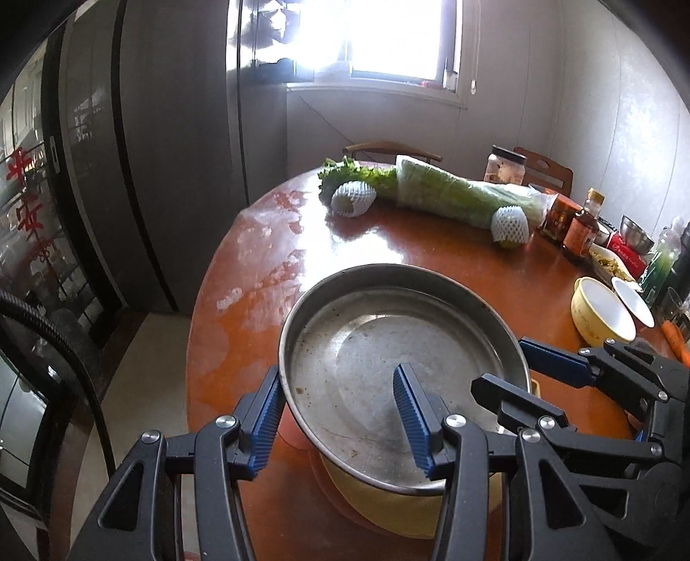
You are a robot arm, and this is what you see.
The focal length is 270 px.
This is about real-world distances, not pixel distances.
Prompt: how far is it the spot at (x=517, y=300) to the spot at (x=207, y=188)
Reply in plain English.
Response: The real-world distance between the spot at (x=517, y=300) and the spot at (x=207, y=188) is approximately 86.8 centimetres.

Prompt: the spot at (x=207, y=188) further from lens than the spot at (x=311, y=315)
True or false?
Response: true

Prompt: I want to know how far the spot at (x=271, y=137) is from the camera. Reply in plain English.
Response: The camera sees the spot at (x=271, y=137) at a depth of 93.3 centimetres.

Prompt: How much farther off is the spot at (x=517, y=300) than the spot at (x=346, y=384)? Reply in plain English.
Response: The spot at (x=517, y=300) sits deeper in the scene than the spot at (x=346, y=384), by 13.7 centimetres.

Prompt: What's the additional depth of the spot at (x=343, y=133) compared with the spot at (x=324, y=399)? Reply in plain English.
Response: From the viewpoint, the spot at (x=343, y=133) is farther than the spot at (x=324, y=399) by approximately 102.0 centimetres.

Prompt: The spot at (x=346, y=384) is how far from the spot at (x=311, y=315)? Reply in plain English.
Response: The distance from the spot at (x=311, y=315) to the spot at (x=346, y=384) is 4.4 centimetres.

